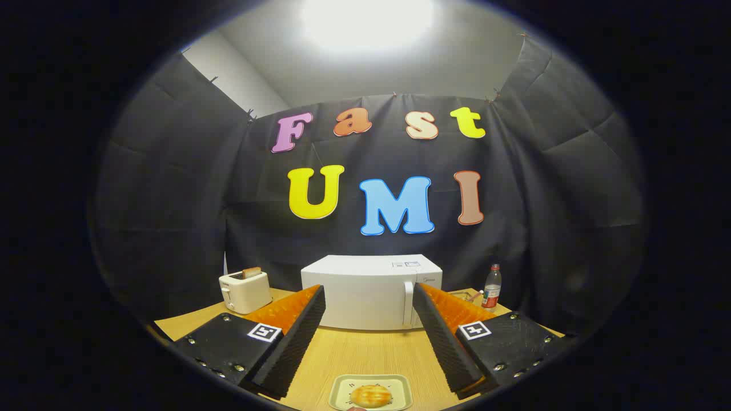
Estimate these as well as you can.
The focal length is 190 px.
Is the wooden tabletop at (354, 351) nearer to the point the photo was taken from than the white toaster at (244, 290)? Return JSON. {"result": true}
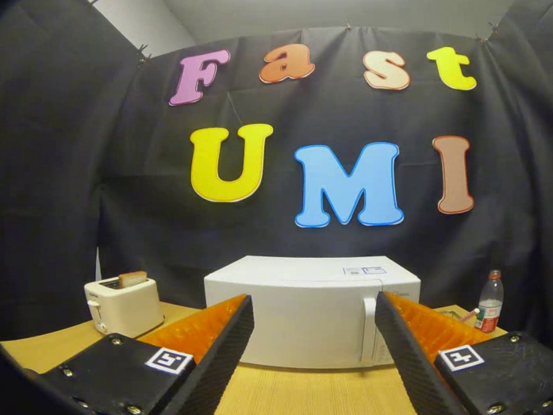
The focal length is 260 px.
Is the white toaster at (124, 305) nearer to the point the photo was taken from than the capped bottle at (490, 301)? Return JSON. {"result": false}
